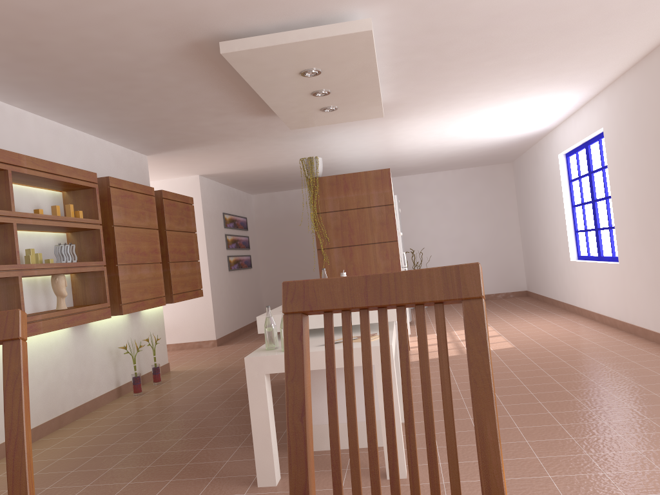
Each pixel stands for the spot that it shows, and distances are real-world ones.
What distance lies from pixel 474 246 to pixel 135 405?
7379mm

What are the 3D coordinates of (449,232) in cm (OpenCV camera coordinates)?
(226, -29, 1079)

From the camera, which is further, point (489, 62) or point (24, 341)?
point (489, 62)

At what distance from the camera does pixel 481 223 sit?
1072cm

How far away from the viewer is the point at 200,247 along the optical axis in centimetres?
829

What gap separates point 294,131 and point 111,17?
3247mm

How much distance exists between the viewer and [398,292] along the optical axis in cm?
92

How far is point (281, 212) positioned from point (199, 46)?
7.65m

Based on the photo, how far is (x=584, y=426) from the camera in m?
3.21

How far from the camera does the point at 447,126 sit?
680 cm

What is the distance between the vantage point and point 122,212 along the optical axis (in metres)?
5.08

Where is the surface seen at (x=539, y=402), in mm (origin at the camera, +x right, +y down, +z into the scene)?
(1375, 1019, 3758)

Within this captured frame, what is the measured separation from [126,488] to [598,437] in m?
2.50

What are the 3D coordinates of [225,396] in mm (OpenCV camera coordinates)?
(-910, 1291, 4966)

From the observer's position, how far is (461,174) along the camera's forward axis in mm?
10774

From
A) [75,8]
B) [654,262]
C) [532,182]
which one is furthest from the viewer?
[532,182]

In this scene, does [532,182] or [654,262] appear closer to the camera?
[654,262]

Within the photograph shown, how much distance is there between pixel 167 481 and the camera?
3058 millimetres

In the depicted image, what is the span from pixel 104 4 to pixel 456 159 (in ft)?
24.2

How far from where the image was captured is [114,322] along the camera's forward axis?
546cm

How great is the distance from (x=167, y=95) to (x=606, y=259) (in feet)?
16.7

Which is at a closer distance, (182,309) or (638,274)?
(638,274)

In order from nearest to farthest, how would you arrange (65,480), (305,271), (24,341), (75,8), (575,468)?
(24,341) < (575,468) < (75,8) < (65,480) < (305,271)
